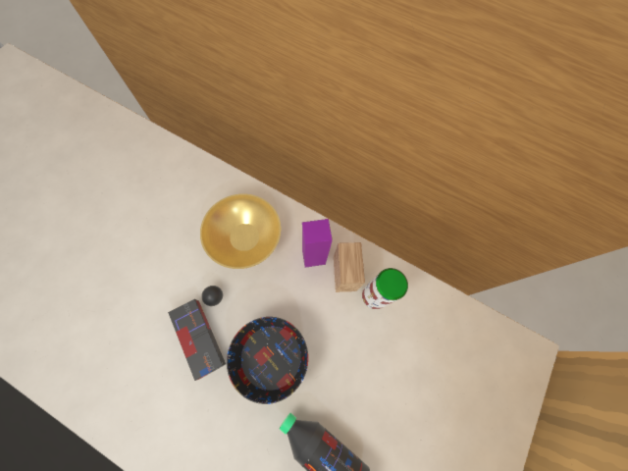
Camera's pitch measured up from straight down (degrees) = 20
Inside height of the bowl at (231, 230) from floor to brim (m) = 0.043
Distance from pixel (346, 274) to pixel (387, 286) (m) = 0.075
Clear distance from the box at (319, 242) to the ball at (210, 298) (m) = 0.167
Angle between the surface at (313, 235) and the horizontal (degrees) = 0
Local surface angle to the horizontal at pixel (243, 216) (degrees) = 32
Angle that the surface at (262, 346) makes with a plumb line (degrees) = 90
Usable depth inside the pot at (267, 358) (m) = 0.061
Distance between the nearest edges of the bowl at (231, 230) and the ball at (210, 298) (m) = 0.041
